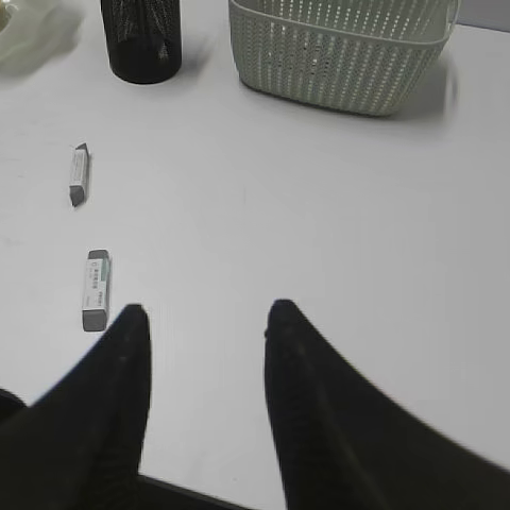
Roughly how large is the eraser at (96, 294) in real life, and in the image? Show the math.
True size ≈ 6.2 cm
Endpoints: (94, 332), (99, 249)
Apparent size = √((99 − 94)² + (332 − 249)²) = 83 px
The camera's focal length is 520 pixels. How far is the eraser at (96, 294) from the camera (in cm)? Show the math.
Distance = focal length × true size ÷ apparent size = 520 × 6.2 ÷ 83 = 38.8 cm
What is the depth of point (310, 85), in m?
0.48
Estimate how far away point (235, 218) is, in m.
0.41
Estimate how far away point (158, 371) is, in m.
0.34
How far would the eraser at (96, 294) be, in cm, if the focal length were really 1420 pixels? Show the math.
Distance = focal length × true size ÷ apparent size = 1420 × 6.2 ÷ 83 = 106.1 cm
